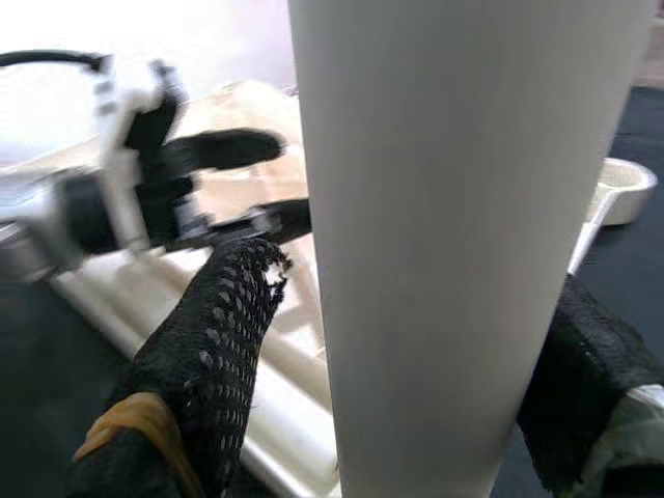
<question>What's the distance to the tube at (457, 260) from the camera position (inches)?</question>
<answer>About 2.0 inches</answer>
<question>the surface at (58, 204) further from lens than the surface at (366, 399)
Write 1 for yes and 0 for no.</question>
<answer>1</answer>
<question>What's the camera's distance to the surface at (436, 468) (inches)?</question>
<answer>About 2.7 inches</answer>
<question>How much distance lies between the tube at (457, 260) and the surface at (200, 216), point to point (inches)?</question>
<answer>About 8.0 inches</answer>
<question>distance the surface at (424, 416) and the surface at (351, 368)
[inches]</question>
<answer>About 0.5 inches</answer>
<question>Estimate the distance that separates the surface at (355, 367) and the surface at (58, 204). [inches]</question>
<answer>About 8.0 inches</answer>
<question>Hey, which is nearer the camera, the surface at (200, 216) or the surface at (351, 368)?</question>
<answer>The surface at (351, 368)</answer>
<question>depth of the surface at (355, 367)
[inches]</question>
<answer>About 2.5 inches</answer>
